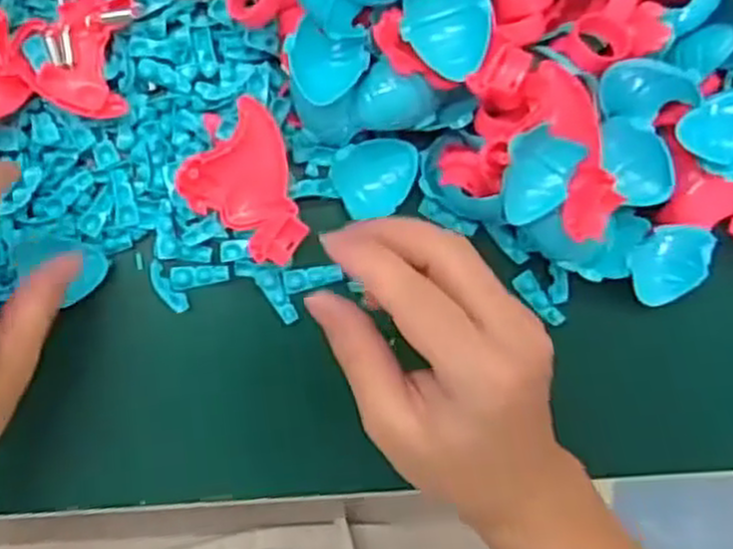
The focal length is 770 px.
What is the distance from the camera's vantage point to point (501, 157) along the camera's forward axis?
0.35 meters

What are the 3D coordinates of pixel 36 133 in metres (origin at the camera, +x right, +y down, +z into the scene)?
(-0.160, -0.068, 0.352)

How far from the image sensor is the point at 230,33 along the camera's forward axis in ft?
1.22

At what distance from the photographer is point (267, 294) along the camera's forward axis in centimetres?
39.0

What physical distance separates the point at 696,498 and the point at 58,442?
0.95 m

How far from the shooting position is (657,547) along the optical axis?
110.4cm

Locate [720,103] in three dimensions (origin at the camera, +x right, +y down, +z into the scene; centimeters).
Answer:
(15.8, -8.0, 37.4)

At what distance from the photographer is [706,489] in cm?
115.2

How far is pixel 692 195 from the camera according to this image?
397 millimetres

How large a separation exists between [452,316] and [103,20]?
0.22m

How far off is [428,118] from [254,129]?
0.08 m

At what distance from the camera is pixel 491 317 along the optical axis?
29.5cm

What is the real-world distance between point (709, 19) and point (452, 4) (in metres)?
0.12

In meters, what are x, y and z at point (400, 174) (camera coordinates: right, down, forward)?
(0.016, -0.051, 0.394)

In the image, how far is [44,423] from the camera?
1.322 feet

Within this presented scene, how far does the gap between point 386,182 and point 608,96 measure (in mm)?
109

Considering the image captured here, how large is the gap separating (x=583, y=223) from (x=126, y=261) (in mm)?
219

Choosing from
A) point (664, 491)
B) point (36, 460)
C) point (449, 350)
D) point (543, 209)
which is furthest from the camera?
point (664, 491)

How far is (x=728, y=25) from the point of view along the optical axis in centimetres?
36.5

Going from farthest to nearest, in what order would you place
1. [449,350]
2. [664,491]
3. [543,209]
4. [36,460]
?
[664,491]
[36,460]
[543,209]
[449,350]

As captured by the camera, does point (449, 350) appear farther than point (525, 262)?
No

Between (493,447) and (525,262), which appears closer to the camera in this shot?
(493,447)

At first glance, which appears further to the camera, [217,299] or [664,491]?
[664,491]
